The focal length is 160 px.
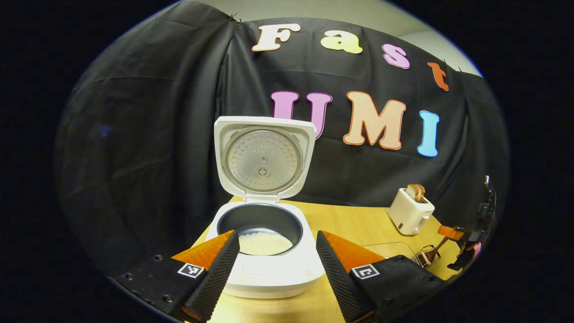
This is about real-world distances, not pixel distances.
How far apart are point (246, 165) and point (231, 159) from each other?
0.130 ft

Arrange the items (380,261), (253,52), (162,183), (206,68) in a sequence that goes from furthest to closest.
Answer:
(253,52), (206,68), (162,183), (380,261)

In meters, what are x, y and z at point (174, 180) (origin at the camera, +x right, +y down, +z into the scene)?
(-0.496, 0.088, 0.542)

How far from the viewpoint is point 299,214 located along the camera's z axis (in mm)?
366

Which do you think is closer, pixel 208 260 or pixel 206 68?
pixel 208 260

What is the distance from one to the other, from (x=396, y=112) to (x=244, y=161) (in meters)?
0.737

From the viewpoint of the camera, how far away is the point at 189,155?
613 millimetres

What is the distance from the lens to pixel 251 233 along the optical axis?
1.228 ft

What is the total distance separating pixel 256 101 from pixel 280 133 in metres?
0.510

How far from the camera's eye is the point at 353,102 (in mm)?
616

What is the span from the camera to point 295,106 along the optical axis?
702mm

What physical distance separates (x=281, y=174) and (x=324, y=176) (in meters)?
0.446

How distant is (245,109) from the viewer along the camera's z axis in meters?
0.721

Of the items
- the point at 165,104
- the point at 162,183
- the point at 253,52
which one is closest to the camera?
the point at 165,104

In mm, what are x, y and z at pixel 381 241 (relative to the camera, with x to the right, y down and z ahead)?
(360, 331, 419)

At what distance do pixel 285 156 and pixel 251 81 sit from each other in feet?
1.988

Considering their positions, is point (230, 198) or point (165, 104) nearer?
point (165, 104)

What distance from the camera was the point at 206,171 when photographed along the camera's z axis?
2.285 feet

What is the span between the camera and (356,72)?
57.8cm

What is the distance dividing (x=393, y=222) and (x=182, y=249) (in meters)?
1.078

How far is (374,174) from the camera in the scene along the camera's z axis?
2.340 ft

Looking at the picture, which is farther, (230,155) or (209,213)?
(209,213)

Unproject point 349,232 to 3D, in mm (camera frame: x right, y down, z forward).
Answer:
(236, 299, 487)
